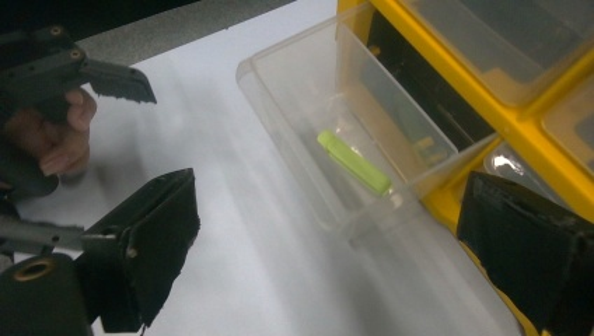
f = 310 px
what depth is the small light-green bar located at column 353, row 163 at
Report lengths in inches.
9.0 inches

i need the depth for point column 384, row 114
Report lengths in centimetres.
21.7 centimetres

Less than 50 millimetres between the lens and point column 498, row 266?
No

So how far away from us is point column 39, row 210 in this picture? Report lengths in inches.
10.5 inches

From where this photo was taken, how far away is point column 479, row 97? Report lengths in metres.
0.149 metres

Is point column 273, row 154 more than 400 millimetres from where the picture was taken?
No

